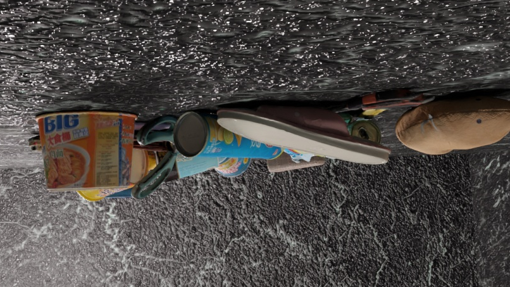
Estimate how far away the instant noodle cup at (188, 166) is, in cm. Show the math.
Edges: (155, 157), (220, 161)
True span across the view ~ 12.9 cm
Span in pixels = sqrt((220 - 155)**2 + (161 - 157)**2) = 65 px
Focal length ~ 580 px
Depth = focal length * true span / span in pixels = 580 * 12.9 / 65 = 115.1 cm
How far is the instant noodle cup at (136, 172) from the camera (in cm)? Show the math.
Edges: (88, 200), (150, 155)
True span across the view ~ 15.1 cm
Span in pixels = sqrt((150 - 88)**2 + (200 - 155)**2) = 77 px
Depth = focal length * true span / span in pixels = 580 * 15.1 / 77 = 113.7 cm
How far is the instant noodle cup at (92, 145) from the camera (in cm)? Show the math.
Edges: (41, 148), (133, 148)
True span across the view ~ 13.8 cm
Span in pixels = 133 - 41 = 92 px
Depth = focal length * true span / span in pixels = 580 * 13.8 / 92 = 87.0 cm
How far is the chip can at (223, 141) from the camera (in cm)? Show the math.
Edges: (174, 144), (281, 148)
True span across the view ~ 17.5 cm
Span in pixels = sqrt((281 - 174)**2 + (148 - 144)**2) = 107 px
Depth = focal length * true span / span in pixels = 580 * 17.5 / 107 = 94.9 cm
